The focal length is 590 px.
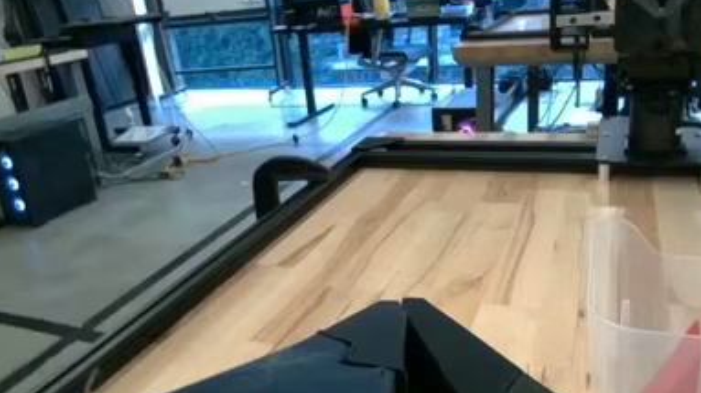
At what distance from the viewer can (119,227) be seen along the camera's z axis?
314.1 centimetres

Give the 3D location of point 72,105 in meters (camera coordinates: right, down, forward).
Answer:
(-1.661, -0.544, 3.529)

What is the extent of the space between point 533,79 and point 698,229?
2.61 metres

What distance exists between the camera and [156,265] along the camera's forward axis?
2.65 meters

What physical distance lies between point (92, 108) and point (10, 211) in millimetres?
1019

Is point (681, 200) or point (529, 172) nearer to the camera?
point (681, 200)

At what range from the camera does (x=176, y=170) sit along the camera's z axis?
3977 millimetres

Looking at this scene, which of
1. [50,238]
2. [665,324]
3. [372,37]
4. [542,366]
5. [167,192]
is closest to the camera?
[542,366]

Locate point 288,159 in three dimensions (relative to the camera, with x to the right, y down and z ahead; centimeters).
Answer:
(-7.6, -4.4, 72.2)

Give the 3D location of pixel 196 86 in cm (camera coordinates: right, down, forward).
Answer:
(-138.0, -97.9, 534.2)

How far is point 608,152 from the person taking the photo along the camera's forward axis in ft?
2.30

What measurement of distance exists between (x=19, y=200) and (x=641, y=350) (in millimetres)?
3480

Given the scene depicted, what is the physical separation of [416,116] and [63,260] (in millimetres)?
2592

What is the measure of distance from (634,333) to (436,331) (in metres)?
0.24

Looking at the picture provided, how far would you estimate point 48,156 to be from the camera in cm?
327.1

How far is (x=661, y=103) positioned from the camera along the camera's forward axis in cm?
66.4

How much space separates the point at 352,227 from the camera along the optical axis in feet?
2.04

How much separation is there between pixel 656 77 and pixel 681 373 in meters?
0.46

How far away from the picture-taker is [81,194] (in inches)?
136.71

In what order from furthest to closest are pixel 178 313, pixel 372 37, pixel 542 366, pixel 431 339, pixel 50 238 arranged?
pixel 372 37
pixel 50 238
pixel 178 313
pixel 542 366
pixel 431 339

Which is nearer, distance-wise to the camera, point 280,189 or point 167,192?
point 280,189

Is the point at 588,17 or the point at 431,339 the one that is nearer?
the point at 431,339

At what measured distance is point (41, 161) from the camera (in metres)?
3.23
